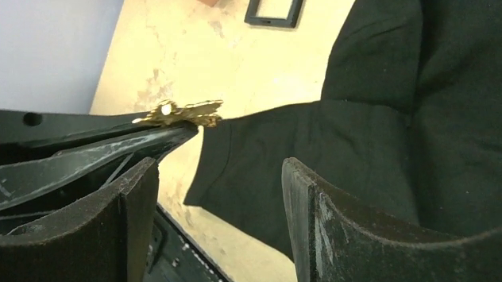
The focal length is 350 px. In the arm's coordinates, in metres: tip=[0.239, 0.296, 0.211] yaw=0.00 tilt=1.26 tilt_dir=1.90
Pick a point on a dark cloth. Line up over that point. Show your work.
Dark cloth: pixel (423, 133)
Where the gripper would land: (367, 182)
Offset right in the picture ≈ 0.031 m
Offset up in the picture ≈ 0.037 m
Picture right, in the arm's axes = (cos(yaw), sin(yaw)) = (cos(0.00), sin(0.00)) = (1.000, 0.000)
Picture up, in the arm's axes = (-sin(yaw), cos(yaw)) = (0.000, 1.000)
Move = offset right × picture right + offset up × picture up = 0.031 × (1.000, 0.000) + 0.037 × (0.000, 1.000) = (0.031, 0.037) m
Target = tip + move = (0.239, 0.296) + (0.031, 0.037) = (0.270, 0.333) m
Distance to move = √(0.031² + 0.037²) = 0.048 m
Lined up to begin with (within 0.02 m)? 0.048 ≥ 0.02, so no
